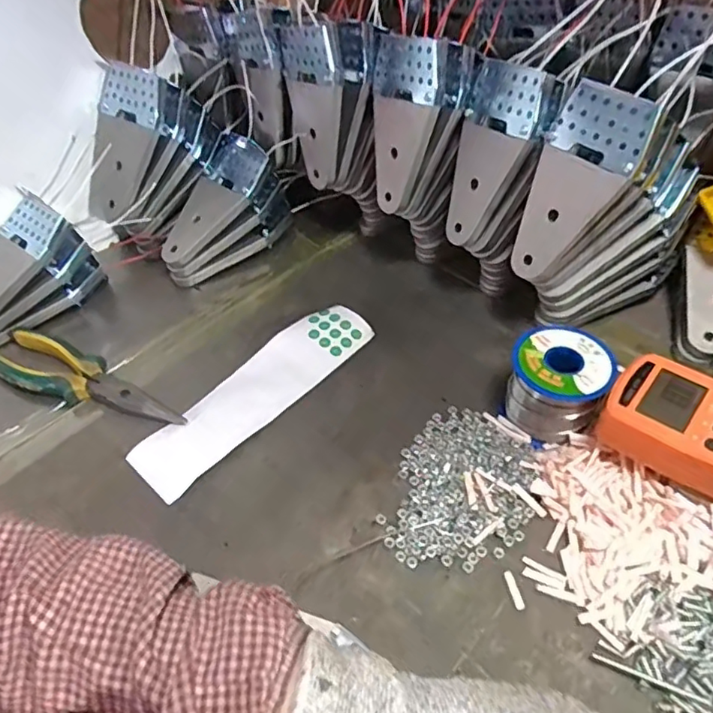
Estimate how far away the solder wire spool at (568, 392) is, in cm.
40.9
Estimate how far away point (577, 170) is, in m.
0.404
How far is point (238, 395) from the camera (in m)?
0.461
